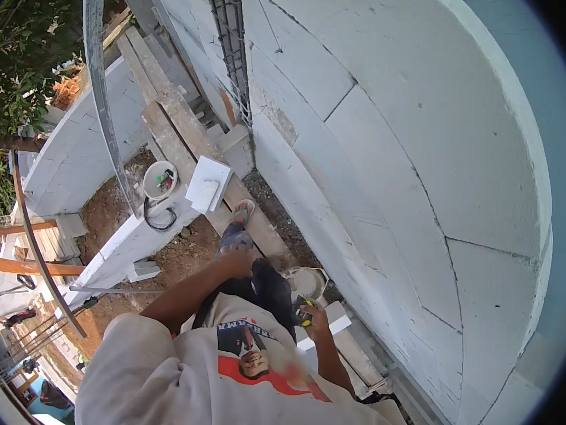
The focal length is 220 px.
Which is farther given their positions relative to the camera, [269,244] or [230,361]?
[269,244]

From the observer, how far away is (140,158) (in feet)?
9.386

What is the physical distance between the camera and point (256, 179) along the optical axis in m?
2.993

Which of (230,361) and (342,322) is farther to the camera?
(342,322)

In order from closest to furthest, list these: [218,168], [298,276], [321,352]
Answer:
[321,352] → [218,168] → [298,276]

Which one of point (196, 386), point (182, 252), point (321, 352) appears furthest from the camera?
point (182, 252)

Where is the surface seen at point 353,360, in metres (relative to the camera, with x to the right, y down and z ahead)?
(0.643, 1.266, 1.500)

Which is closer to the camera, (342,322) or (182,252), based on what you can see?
(342,322)

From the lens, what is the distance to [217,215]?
1.272 meters

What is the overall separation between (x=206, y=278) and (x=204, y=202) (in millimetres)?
777

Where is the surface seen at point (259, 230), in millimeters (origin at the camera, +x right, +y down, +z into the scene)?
(-140, 107, 1320)

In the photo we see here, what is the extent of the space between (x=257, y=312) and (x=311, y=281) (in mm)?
822

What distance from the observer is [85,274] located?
133.7cm

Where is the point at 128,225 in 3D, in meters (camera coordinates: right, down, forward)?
(-1.130, 0.097, 1.315)

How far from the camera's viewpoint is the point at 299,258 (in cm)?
309.5

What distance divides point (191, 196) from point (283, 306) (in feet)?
2.511

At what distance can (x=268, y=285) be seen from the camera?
848 mm

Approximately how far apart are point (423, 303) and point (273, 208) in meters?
2.600

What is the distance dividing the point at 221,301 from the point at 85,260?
4395 millimetres

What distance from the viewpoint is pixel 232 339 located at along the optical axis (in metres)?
0.319

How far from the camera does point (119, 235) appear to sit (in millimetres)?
1336

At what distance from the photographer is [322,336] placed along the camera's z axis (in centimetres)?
54.9

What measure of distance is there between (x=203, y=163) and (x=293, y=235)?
83.50 inches
